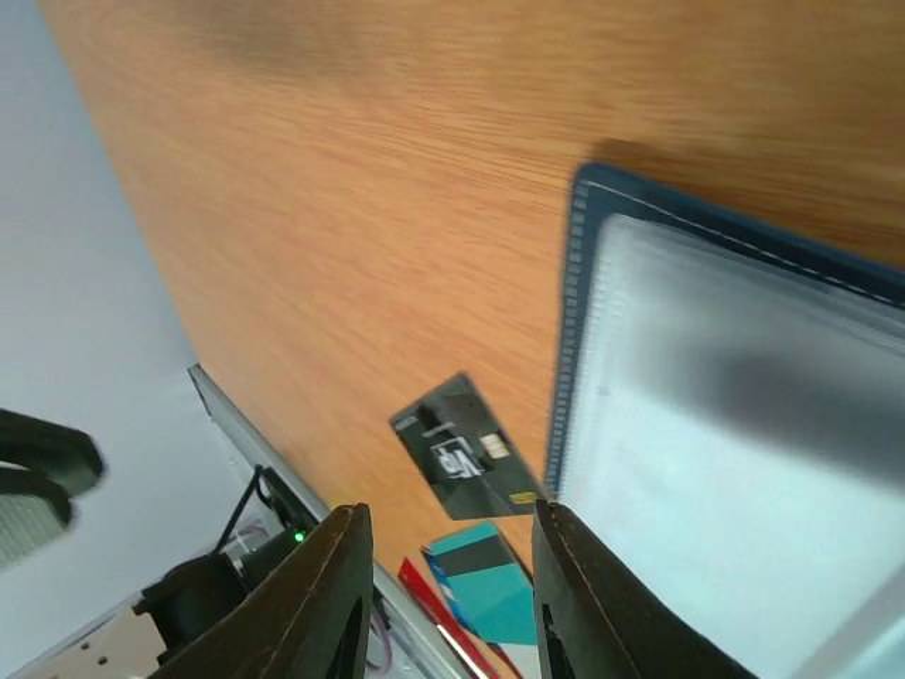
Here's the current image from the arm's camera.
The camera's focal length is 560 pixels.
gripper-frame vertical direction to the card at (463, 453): Down.
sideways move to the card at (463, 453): Right 4 mm.
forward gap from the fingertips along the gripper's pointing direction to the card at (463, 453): 98 mm.
